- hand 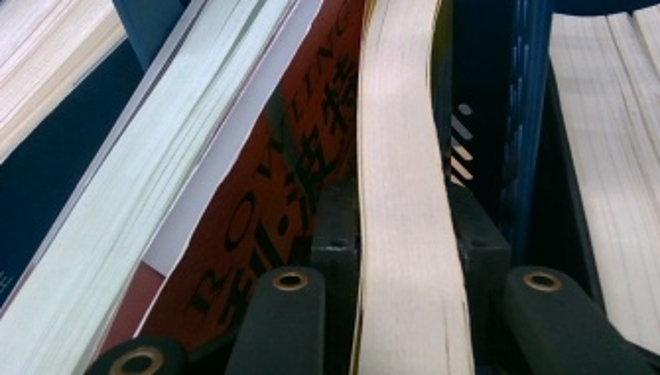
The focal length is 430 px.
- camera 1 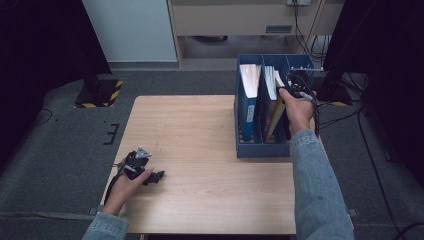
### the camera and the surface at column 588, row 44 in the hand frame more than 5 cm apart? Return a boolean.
True

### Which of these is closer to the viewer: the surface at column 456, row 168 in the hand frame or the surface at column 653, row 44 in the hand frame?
surface at column 653, row 44 in the hand frame

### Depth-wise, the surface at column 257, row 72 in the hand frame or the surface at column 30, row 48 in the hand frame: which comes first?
surface at column 257, row 72 in the hand frame

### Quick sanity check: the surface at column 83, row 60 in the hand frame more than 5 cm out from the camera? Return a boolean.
True

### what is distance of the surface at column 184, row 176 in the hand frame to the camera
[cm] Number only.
8.0

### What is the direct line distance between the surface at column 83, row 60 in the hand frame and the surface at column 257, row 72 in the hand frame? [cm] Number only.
4.7

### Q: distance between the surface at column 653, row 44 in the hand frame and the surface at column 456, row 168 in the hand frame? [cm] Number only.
14.7

